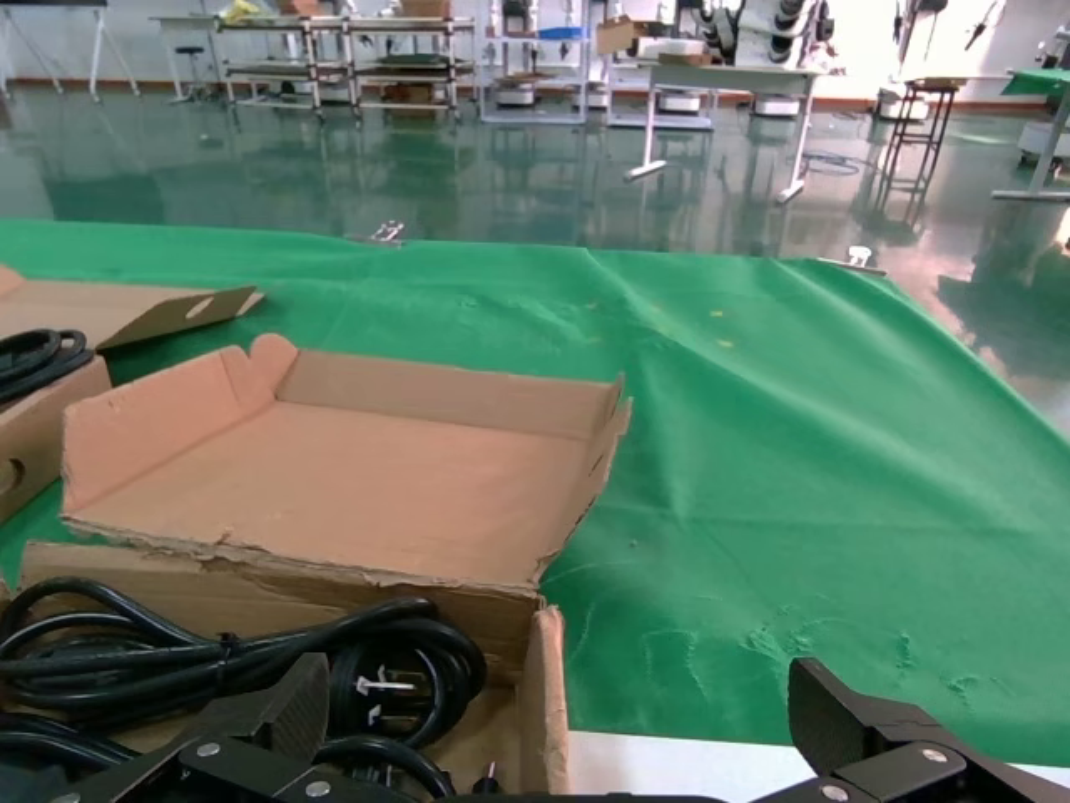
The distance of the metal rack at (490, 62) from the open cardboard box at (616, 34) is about 62 inches.
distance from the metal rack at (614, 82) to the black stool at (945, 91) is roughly 77 inches
